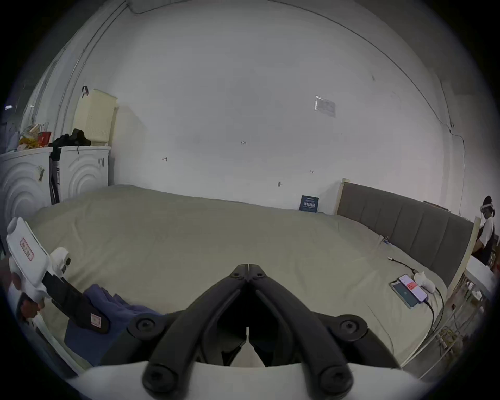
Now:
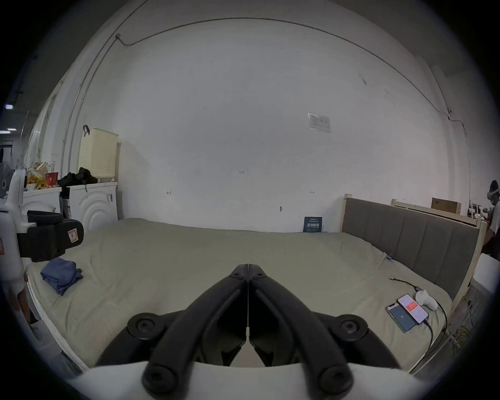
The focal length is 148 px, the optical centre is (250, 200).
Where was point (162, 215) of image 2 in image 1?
[155, 183]
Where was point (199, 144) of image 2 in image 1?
[202, 111]
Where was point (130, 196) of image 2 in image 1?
[123, 162]
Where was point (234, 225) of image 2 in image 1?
[230, 197]
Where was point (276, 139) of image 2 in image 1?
[281, 115]
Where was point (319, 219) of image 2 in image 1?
[316, 199]
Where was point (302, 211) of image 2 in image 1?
[299, 189]
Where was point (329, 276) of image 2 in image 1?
[331, 249]
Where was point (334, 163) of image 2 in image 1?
[335, 147]
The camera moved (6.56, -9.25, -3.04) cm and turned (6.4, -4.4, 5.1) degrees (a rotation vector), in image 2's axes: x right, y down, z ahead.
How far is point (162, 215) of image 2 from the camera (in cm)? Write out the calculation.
Match in image 1: (155, 183)
Lens distortion: too large to triangulate
Depth by eye ≈ 120.2 cm
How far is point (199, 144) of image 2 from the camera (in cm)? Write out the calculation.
Match in image 1: (202, 111)
Lens distortion: too large to triangulate
Depth by eye ≈ 114.2 cm
